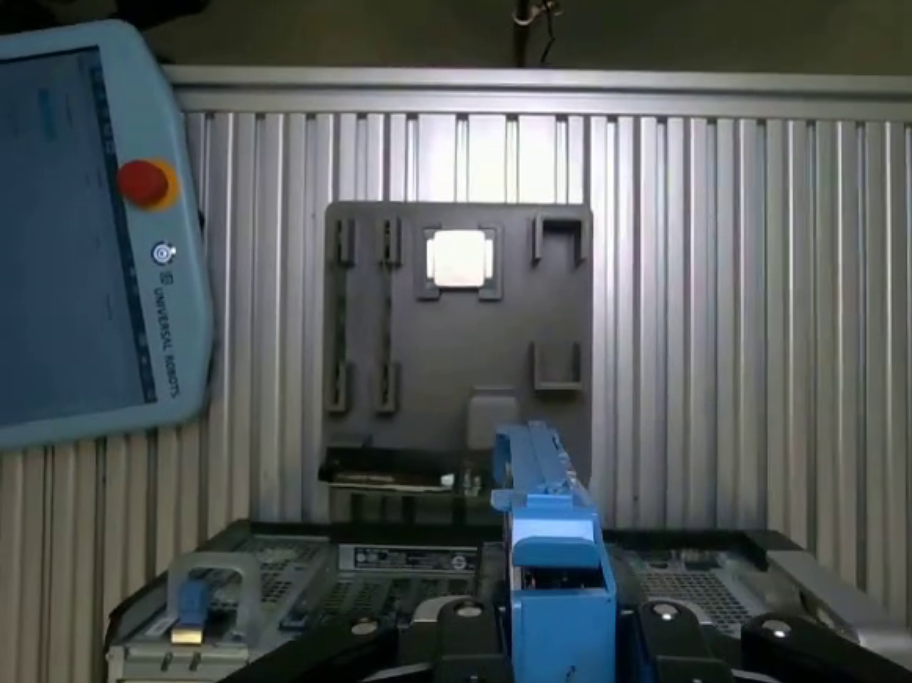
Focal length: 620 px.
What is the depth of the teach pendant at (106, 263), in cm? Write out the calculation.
Actual size ≈ 29.5 cm
Endpoints: (106, 21), (106, 434)
Size in pixels = 434 - 21 = 413 px
Distance = focal length · actual size / size in pixels = 620 · 29.5 / 413 = 44.3 cm
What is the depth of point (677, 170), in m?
0.48
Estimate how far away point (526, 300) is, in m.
0.47
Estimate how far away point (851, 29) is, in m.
1.33
